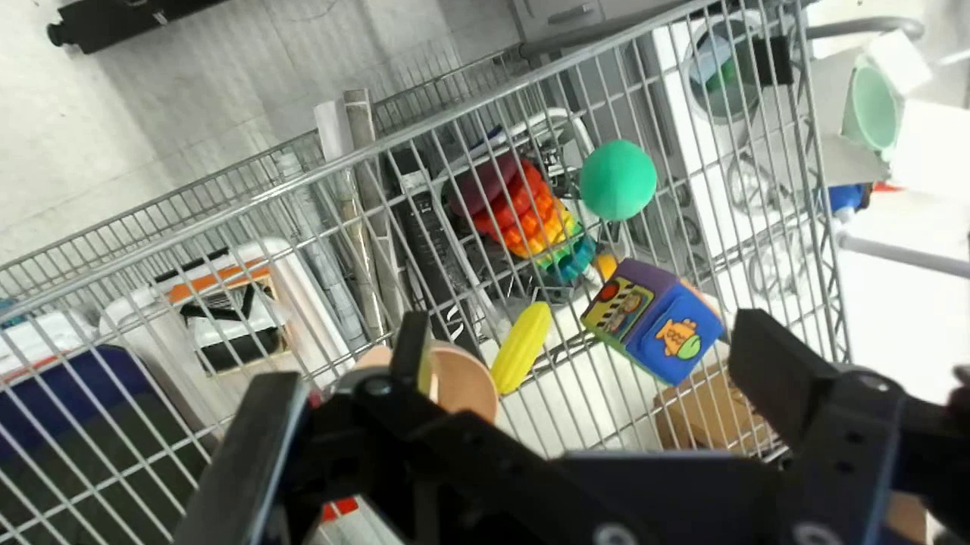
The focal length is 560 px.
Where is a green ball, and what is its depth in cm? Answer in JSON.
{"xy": [618, 179], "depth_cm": 48.2}
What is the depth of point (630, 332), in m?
0.49
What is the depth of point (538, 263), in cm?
93.8
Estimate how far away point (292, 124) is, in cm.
106.3
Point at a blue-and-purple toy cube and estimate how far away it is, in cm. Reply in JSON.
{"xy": [656, 322], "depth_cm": 48.1}
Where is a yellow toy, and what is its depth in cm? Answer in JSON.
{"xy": [522, 346], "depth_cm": 49.5}
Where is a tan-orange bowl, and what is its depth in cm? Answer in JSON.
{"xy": [472, 382], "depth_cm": 47.4}
